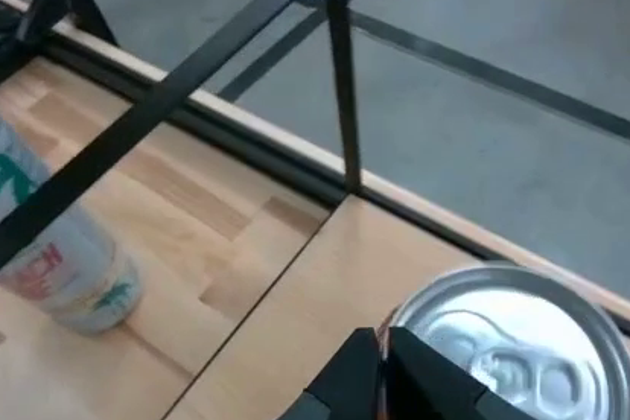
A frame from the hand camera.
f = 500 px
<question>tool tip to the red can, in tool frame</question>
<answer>right by 1.2 in, down by 0.3 in, forward by 0.2 in</answer>
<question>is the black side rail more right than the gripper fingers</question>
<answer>no</answer>
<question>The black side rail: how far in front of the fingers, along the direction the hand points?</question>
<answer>5.3 in</answer>
